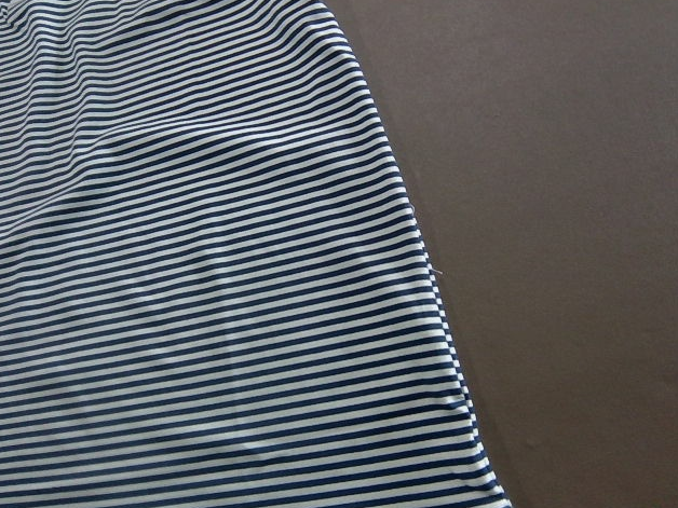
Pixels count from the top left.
> If you stretched a string from pixel (179, 485) straight to pixel (366, 292), how long would it be? No need to be exact.
about 0.14 meters
> checking depth order, pixel (579, 201) or pixel (446, 14) nearer the camera?
pixel (579, 201)
> How much distance separates the camera from pixel (515, 361)? No need to be exact.
about 0.24 meters
> In the actual world, pixel (515, 361) is how far from pixel (446, 14)? No need to be exact.
about 0.20 meters
> Along the viewing direction, how far away is pixel (179, 485)? No need to be exact.
about 0.25 meters
> camera to pixel (366, 292) distance pls
No need to be exact.
about 0.26 meters
